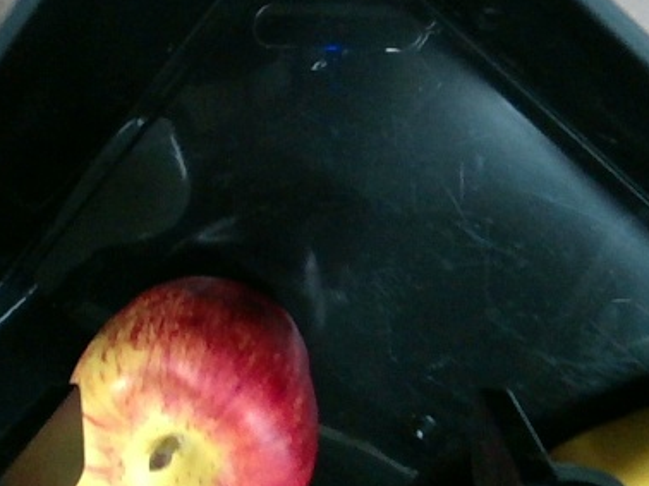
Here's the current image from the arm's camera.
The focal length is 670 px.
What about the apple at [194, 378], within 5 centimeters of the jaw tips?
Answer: yep
